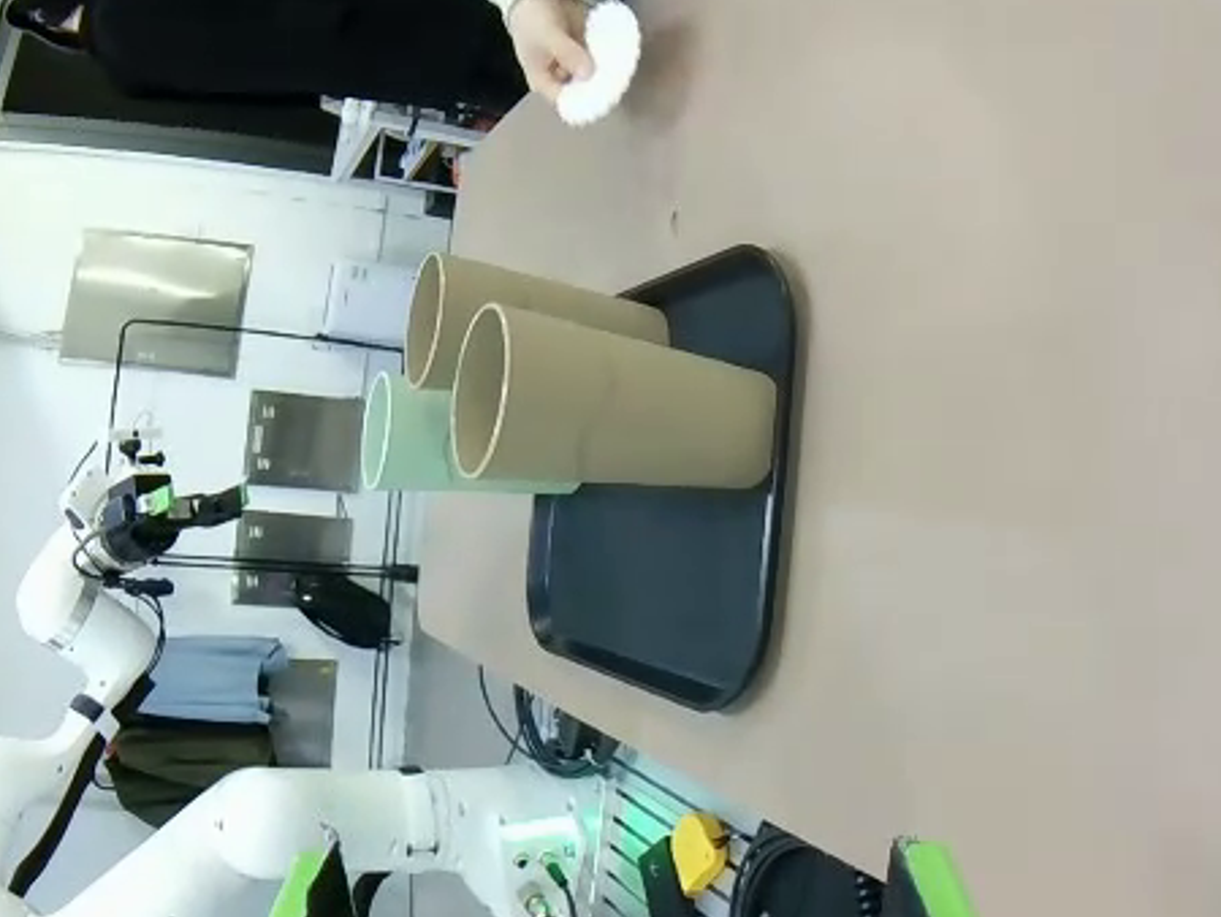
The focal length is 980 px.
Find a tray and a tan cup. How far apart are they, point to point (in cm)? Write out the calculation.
Tray: at (652, 581), depth ≈ 63.3 cm
Tan cup: at (560, 400), depth ≈ 44.5 cm
Offset in the image plane ≈ 9.6 cm
Depth offset = 63.3 - 44.5 = 18.8 cm
Total distance = sqrt(offset in the image plane^2 + depth offset^2) = sqrt(9.6^2 + 18.8^2) = 21.1 cm
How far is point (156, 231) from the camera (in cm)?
388.1
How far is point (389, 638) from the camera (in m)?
4.344
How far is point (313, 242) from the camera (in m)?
4.142
